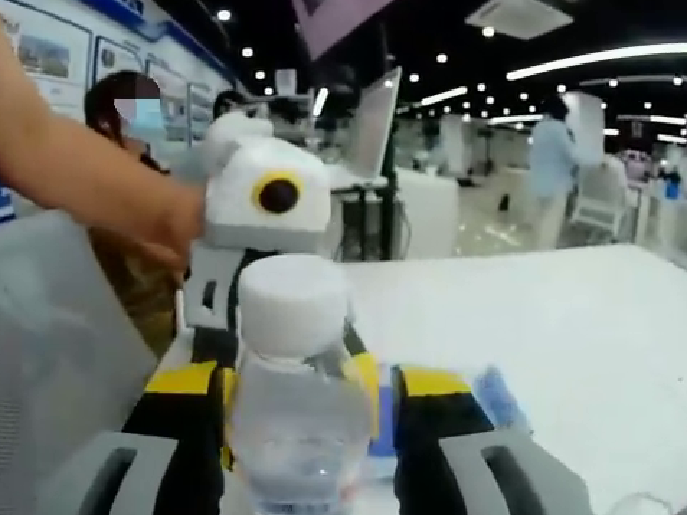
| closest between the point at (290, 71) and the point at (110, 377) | point at (110, 377) |
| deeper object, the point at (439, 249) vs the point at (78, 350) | point at (439, 249) |
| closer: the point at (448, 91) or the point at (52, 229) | point at (52, 229) |
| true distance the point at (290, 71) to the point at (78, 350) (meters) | 4.73 |
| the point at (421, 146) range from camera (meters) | 4.73 |
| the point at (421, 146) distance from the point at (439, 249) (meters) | 3.27 |
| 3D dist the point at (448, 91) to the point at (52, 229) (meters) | 5.40 |
